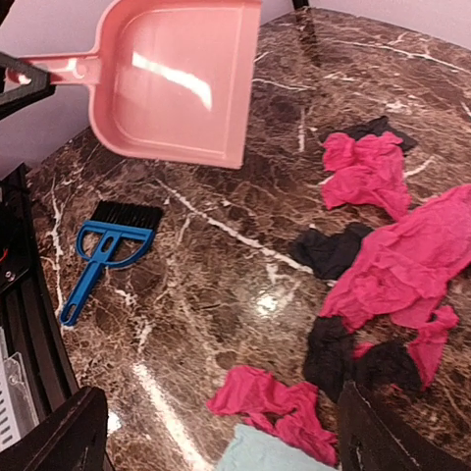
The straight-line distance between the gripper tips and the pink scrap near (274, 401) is 5.3 in.
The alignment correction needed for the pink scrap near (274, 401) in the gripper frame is 1.4 in right and 4.1 in down.
